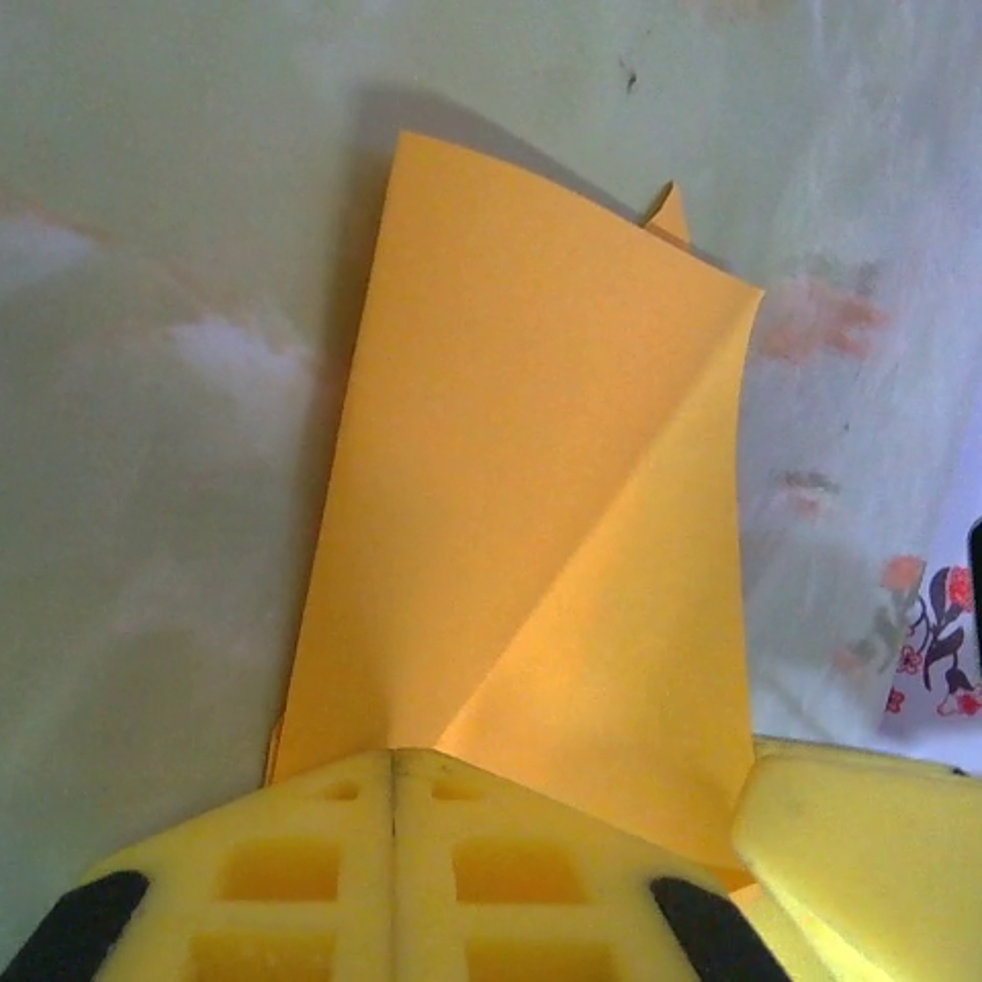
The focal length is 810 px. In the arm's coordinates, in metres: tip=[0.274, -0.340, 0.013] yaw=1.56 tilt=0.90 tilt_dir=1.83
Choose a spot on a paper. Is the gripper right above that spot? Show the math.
Paper: at (522, 612)
Going straight down, the gripper lands at: (393, 741)
Gap right in the image ≈ 0.022 m
Gap up in the image ≈ 0.010 m
Image right, in the arm's axes = (cos(yaw), sin(yaw)) = (cos(1.56), sin(1.56)) = (0.011, 1.000)
Image up, in the arm's axes = (-sin(yaw), cos(yaw)) = (-1.000, 0.011)
Move = gap right × image right + gap up × image up = 0.022 × (0.011, 1.000) + 0.010 × (-1.000, 0.011) = (-0.010, 0.022) m
Goal = tip + move = (0.274, -0.340) + (-0.010, 0.022) = (0.264, -0.318) m
Distance to move = √((-0.010)² + 0.022²) = 0.024 m
Lined up (within 0.02 m)? 0.024 ≥ 0.02, so no
